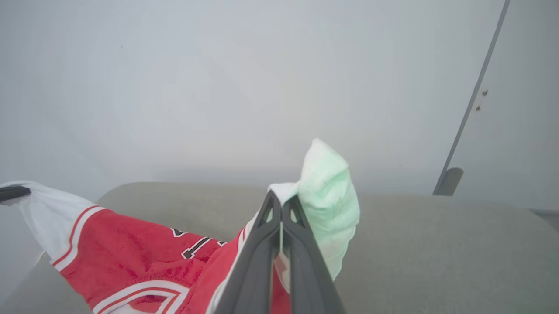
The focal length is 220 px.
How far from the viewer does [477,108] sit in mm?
460

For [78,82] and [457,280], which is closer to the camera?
[457,280]

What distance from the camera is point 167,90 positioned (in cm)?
56.3

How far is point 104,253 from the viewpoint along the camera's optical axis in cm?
23.5

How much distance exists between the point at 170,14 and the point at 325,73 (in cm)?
34.7

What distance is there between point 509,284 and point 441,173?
13.02 inches

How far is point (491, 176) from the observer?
0.53 m

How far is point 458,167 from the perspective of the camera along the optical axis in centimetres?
54.9

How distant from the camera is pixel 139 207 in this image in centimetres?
51.6

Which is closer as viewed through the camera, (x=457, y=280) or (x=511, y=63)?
(x=457, y=280)

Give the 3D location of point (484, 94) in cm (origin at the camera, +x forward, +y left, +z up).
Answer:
(43.7, -42.9, 13.0)

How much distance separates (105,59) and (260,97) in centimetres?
41.0

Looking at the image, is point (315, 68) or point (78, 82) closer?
point (315, 68)

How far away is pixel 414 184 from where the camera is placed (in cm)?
60.1

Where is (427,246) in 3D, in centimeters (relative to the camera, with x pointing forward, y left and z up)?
(33.6, -23.3, -14.1)

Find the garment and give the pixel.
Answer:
(131, 253)

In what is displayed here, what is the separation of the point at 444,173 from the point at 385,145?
0.19 meters

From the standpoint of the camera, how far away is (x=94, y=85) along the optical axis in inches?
23.49
